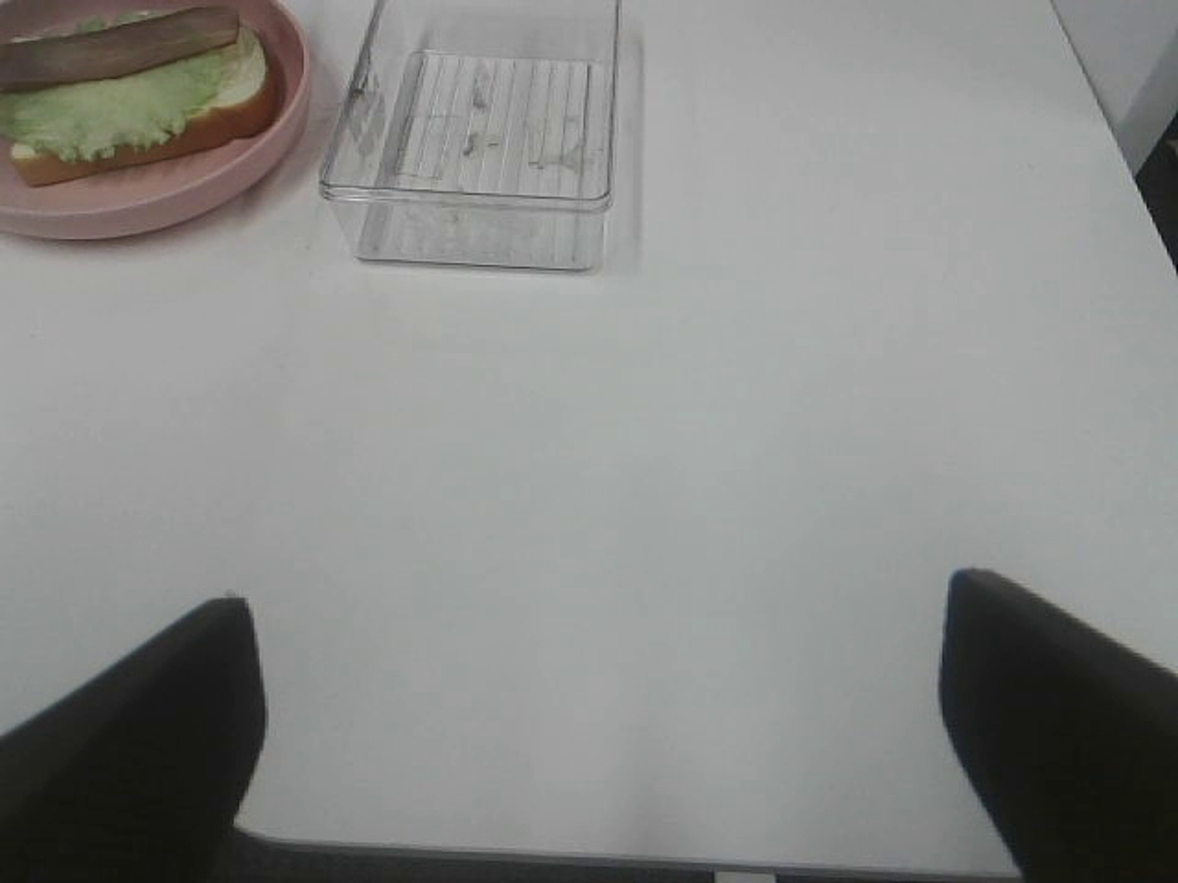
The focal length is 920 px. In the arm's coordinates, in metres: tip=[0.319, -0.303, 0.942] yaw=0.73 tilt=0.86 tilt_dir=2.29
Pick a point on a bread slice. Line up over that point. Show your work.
Bread slice: at (243, 109)
Spot straight below the gripper: (560, 810)
Error right in the picture ≈ -0.169 m
Error up in the picture ≈ 0.339 m
Picture right, in the arm's axes = (cos(yaw), sin(yaw)) = (cos(0.73), sin(0.73)) = (0.745, 0.667)
Picture up, in the arm's axes = (-sin(yaw), cos(yaw)) = (-0.667, 0.745)
Move = error right × picture right + error up × picture up = -0.169 × (0.745, 0.667) + 0.339 × (-0.667, 0.745) = (-0.352, 0.140) m
Target = tip + move = (0.319, -0.303) + (-0.352, 0.140) = (-0.033, -0.163) m
Length of the move = √((-0.352)² + 0.140²) = 0.379 m
Already lined up (within 0.02 m)? 0.379 ≥ 0.02, so no
